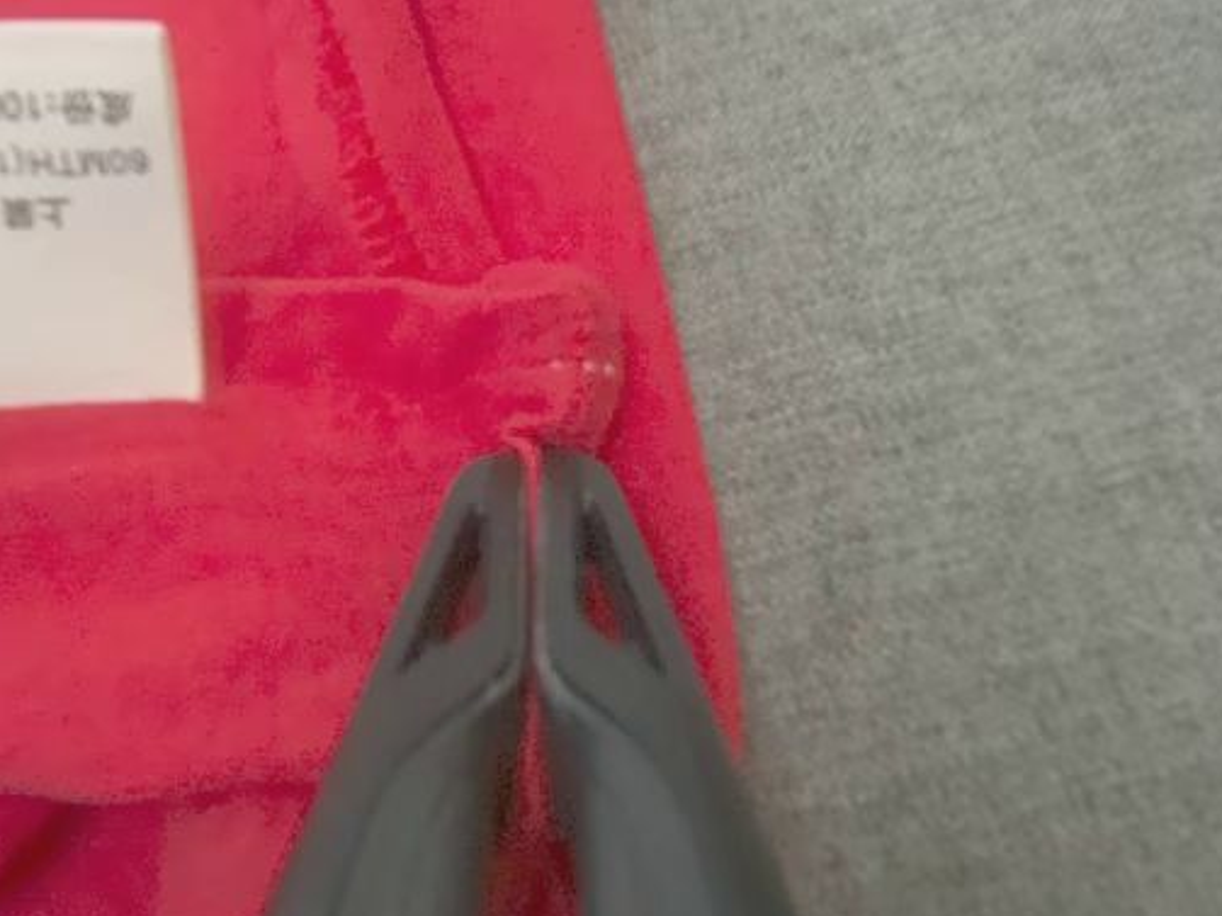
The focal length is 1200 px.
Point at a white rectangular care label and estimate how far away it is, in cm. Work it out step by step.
Pixel: (20, 108)
Edges: (22, 23), (41, 404)
Size in pixels = sqrt((41 - 22)^2 + (404 - 23)^2) = 381 px
Real size: about 3.3 cm
Distance = focal length * real size / size in pixels = 1200 * 3.3 / 381 = 10.4 cm
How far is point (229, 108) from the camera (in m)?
0.131
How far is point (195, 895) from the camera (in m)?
0.096
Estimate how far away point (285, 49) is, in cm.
13.2
